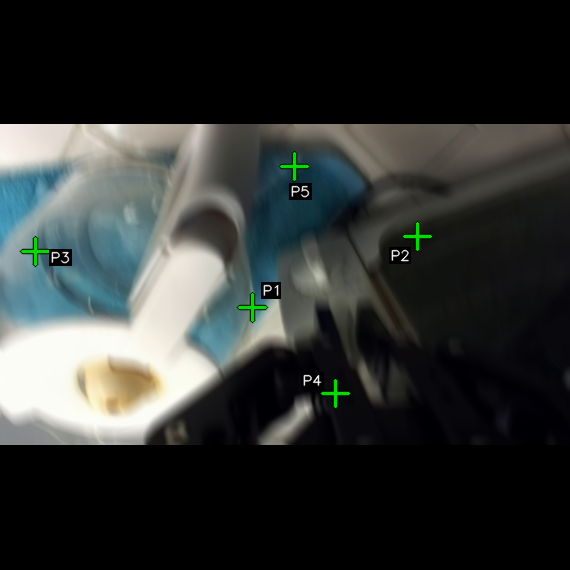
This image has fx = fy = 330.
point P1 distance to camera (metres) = 0.229
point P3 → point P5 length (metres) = 0.162
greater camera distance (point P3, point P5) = point P5
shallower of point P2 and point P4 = point P4
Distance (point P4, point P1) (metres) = 0.145
